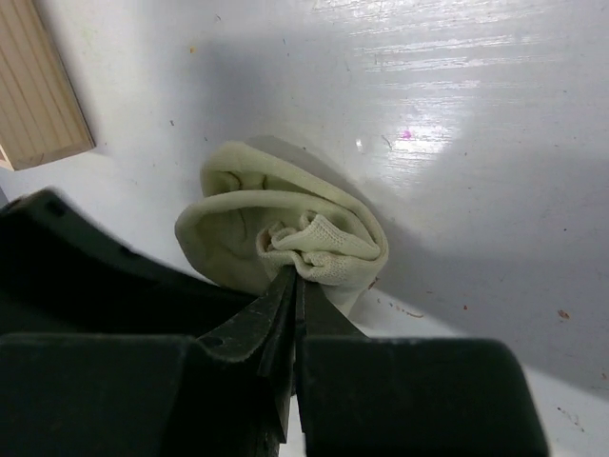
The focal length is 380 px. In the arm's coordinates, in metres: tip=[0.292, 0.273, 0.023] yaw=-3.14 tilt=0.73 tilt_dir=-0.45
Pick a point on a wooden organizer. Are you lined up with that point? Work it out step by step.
Wooden organizer: pixel (43, 126)
Going straight down, the gripper lands at: (320, 256)
Gap right in the picture ~ -0.192 m
Gap up in the picture ~ 0.025 m
Picture right, in the arm's axes = (cos(yaw), sin(yaw)) = (cos(-3.14), sin(-3.14)) = (-1.000, -0.002)
Picture up, in the arm's axes = (-sin(yaw), cos(yaw)) = (0.002, -1.000)
Move = gap right * picture right + gap up * picture up = -0.192 * (-1.000, -0.002) + 0.025 * (0.002, -1.000) = (0.192, -0.025) m
New position = tip + move = (0.292, 0.273) + (0.192, -0.025) = (0.484, 0.248) m
Length of the move = sqrt(0.192**2 + (-0.025)**2) = 0.194 m
Lined up (within 0.02 m)? 0.194 >= 0.02, so no
